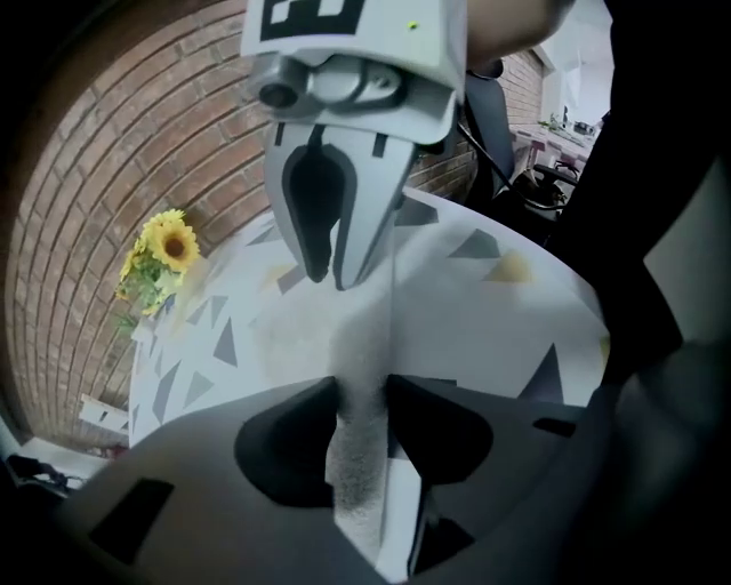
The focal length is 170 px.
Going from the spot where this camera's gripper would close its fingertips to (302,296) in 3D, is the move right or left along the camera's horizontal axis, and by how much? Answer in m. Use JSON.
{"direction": "left", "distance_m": 0.075}

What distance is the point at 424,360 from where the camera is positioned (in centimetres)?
12.2

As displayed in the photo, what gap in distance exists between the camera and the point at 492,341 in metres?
0.114

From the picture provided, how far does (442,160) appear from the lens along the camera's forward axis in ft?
1.828

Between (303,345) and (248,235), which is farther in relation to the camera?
(248,235)

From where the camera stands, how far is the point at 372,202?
8.0 centimetres

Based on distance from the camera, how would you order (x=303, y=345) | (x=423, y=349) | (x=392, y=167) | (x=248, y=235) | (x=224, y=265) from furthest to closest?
(x=248, y=235)
(x=224, y=265)
(x=303, y=345)
(x=423, y=349)
(x=392, y=167)

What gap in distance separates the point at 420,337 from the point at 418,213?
178 millimetres

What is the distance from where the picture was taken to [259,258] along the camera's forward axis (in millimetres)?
264

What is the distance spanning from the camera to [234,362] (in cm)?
16.1

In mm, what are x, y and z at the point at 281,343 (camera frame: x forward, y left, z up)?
(161, 81, -51)

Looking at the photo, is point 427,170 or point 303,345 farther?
point 427,170

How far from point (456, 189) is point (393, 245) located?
79.7cm

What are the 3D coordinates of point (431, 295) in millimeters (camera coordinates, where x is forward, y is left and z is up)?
(150, -64, -2)

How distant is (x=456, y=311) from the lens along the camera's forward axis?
13.6cm

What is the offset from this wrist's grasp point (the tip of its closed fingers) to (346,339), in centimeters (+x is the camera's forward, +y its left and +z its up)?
(2.2, 2.0, 1.7)

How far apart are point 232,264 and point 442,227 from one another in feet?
1.186

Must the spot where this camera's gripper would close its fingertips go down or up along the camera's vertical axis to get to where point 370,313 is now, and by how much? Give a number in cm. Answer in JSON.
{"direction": "up", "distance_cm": 3.7}

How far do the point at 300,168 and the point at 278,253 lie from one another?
193 millimetres

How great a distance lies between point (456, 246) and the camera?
17.4cm

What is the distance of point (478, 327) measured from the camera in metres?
0.123

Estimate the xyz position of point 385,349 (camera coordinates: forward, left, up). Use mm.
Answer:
(127, -18, -43)

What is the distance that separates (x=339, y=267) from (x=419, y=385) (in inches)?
3.21

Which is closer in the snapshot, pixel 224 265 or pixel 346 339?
pixel 346 339

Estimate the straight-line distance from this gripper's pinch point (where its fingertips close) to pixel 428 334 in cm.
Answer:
5.5

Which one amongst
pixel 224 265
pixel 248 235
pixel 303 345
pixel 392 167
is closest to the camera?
pixel 392 167

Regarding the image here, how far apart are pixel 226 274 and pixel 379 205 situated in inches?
12.61
